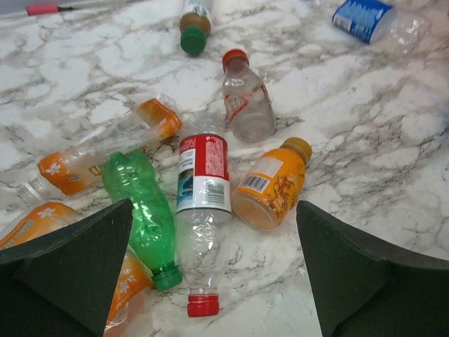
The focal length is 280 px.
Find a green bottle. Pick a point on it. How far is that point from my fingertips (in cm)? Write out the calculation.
Where the fingertips would meet: pixel (214, 206), depth ≈ 14.9 cm
Green bottle: pixel (128, 175), depth ≈ 30.6 cm
Ahead = object depth - fingertip depth = 30.6 - 14.9 = 15.7 cm
Right of the fingertips ≈ -10.3 cm
Down from the fingertips ≈ -1.4 cm
Distance = sqrt(ahead^2 + right^2 + down^2) = sqrt(15.7^2 + (-10.3)^2 + (-1.4)^2) = 18.8 cm
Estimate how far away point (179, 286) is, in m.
0.31
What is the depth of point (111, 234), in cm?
12.2
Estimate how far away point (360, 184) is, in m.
0.36
